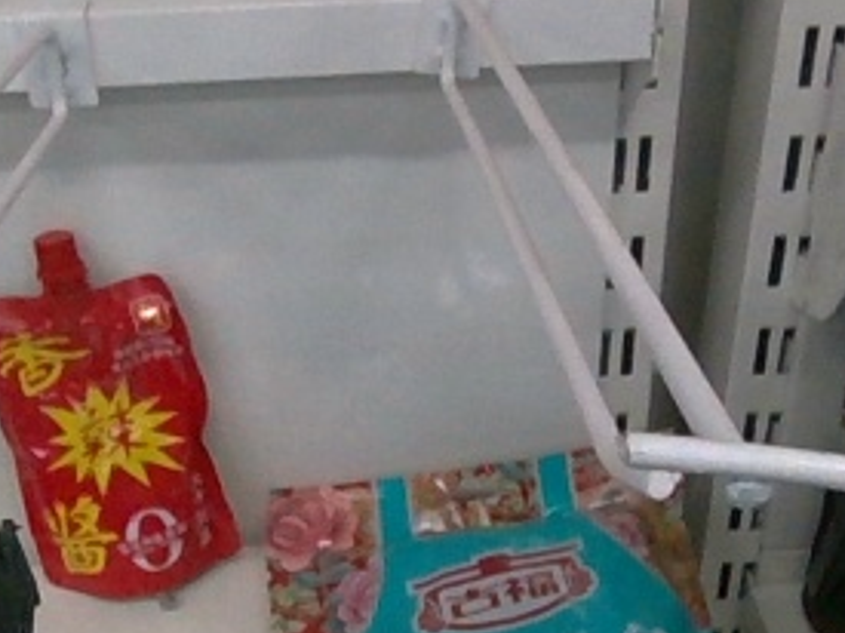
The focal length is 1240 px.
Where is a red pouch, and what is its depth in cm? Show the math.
Location: (90, 367)
Edges: (11, 444), (200, 381)
Size in the image = sqrt((200 - 11)^2 + (444 - 381)^2) = 199 px
True size: about 8.6 cm
Depth = focal length * true size / size in the image = 1240 * 8.6 / 199 = 53.6 cm
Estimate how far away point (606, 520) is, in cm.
55.4
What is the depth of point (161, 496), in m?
0.548
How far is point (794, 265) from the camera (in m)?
0.560
